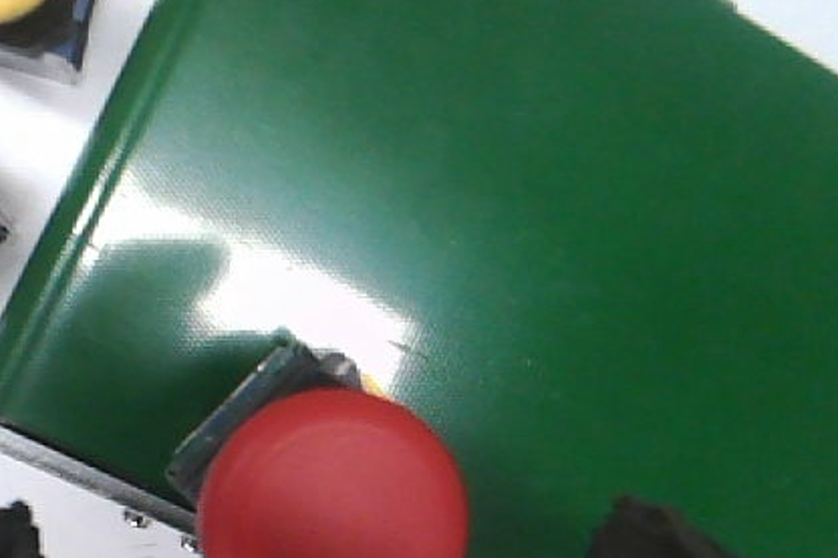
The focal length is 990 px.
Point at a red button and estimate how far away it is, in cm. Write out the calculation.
Position in the image: (333, 514)
Edges: (198, 523), (466, 523)
Apparent size = 466 - 198 = 268 px
Physical size ≈ 4.1 cm
Distance = focal length * physical size / apparent size = 990 * 4.1 / 268 = 15.1 cm
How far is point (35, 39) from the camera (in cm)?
23.1
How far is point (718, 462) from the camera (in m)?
0.23
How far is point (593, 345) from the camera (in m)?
0.22
